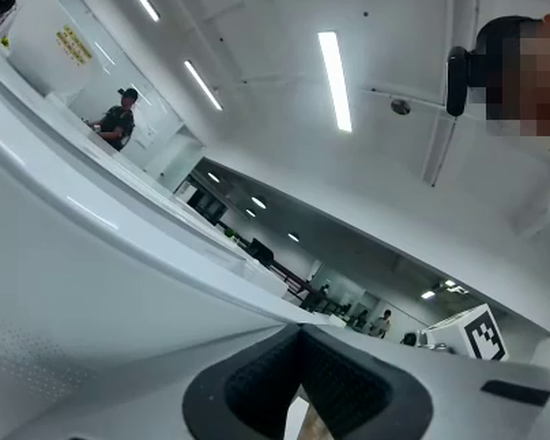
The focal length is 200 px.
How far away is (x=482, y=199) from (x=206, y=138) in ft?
21.11

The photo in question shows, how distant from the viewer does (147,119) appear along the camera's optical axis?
425.3cm

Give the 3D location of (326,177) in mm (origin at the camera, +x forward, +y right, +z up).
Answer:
(3738, 947, 801)

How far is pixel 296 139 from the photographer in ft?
14.37

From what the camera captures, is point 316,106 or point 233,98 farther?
point 233,98

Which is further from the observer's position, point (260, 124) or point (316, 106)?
point (260, 124)

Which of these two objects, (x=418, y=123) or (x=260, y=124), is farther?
(x=260, y=124)

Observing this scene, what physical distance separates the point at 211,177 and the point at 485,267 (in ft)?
21.61

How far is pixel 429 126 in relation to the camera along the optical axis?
2268mm

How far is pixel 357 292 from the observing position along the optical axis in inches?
199.31

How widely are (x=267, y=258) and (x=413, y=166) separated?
2.95 metres

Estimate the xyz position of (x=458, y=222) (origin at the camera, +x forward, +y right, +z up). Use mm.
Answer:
(2473, 2821, -25)

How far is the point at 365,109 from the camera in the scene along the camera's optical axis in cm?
284.2

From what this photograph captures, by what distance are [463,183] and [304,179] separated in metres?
2.78

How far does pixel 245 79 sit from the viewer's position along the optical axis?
4209mm

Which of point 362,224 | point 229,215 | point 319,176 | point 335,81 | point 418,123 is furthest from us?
point 229,215

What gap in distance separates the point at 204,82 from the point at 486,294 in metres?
6.19

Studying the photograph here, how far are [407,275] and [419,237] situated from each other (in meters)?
2.74

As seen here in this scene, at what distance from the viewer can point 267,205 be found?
5.85 meters

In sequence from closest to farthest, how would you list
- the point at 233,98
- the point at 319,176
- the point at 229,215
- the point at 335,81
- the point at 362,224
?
the point at 335,81 < the point at 362,224 < the point at 319,176 < the point at 233,98 < the point at 229,215

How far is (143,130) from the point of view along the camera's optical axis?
429.6cm

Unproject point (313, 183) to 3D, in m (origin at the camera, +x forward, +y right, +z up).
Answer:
(3.797, 0.723, 0.700)

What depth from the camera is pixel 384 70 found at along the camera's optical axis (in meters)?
2.15
